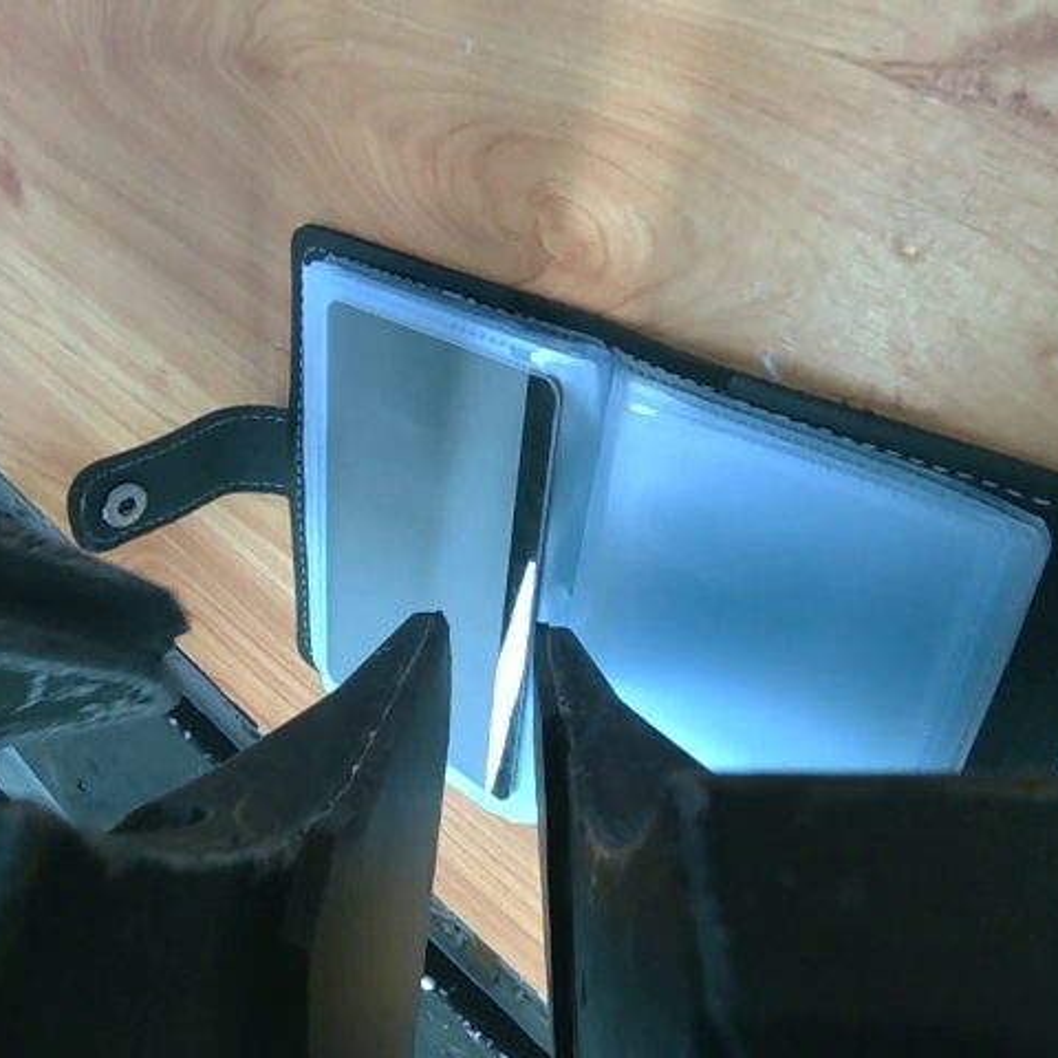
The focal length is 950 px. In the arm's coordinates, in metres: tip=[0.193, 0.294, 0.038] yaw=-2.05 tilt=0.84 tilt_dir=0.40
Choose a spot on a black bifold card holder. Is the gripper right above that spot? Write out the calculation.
Black bifold card holder: pixel (856, 596)
Where the gripper would land: (546, 606)
Error right in the image ≈ 0.052 m
Error up in the image ≈ 0.018 m
Image right, in the arm's axes = (cos(yaw), sin(yaw)) = (cos(-2.05), sin(-2.05)) = (-0.461, -0.887)
Image up, in the arm's axes = (-sin(yaw), cos(yaw)) = (0.887, -0.461)
Move = error right × image right + error up × image up = 0.052 × (-0.461, -0.887) + 0.018 × (0.887, -0.461) = (-0.008, -0.054) m
Goal = tip + move = (0.193, 0.294) + (-0.008, -0.054) = (0.185, 0.240) m
Length of the move = √((-0.008)² + (-0.054)²) = 0.055 m
Lined up (within 0.02 m)? 0.055 ≥ 0.02, so no
